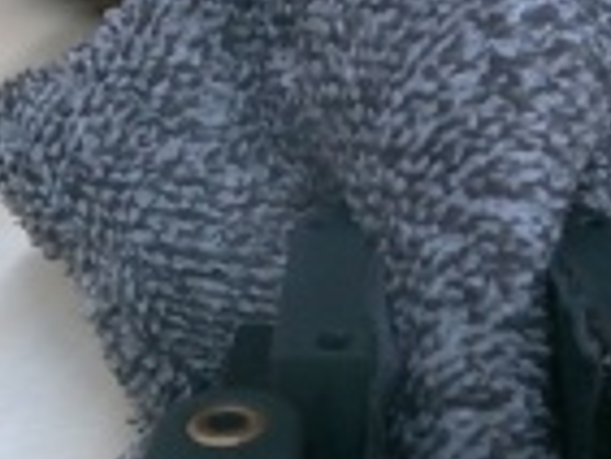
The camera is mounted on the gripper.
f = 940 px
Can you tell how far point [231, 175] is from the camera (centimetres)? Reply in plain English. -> The camera sees point [231, 175] at a depth of 9.7 centimetres.
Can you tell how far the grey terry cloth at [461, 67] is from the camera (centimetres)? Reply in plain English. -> The camera sees the grey terry cloth at [461, 67] at a depth of 8.4 centimetres.
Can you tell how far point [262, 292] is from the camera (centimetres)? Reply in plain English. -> The camera sees point [262, 292] at a depth of 9.4 centimetres.
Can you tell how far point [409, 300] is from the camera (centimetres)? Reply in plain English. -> The camera sees point [409, 300] at a depth of 7.6 centimetres.
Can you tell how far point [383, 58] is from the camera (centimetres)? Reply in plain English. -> The camera sees point [383, 58] at a depth of 8.9 centimetres.
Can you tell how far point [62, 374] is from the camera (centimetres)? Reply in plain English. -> The camera sees point [62, 374] at a depth of 13.8 centimetres.
